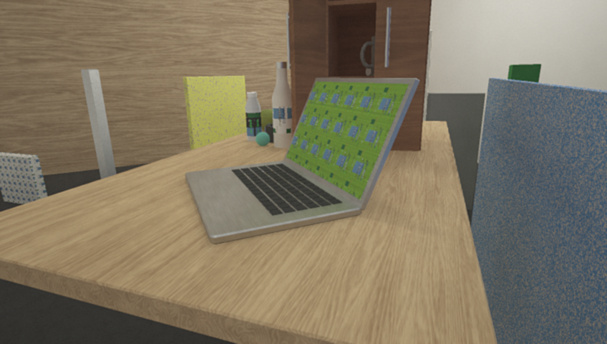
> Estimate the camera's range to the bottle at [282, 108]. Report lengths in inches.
~37.1 inches
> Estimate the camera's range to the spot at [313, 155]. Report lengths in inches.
~26.2 inches
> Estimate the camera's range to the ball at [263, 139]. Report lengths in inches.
~38.5 inches
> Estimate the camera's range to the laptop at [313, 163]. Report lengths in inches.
~25.9 inches
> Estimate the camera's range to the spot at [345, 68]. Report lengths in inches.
~42.1 inches
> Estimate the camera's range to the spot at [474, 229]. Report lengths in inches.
~55.3 inches
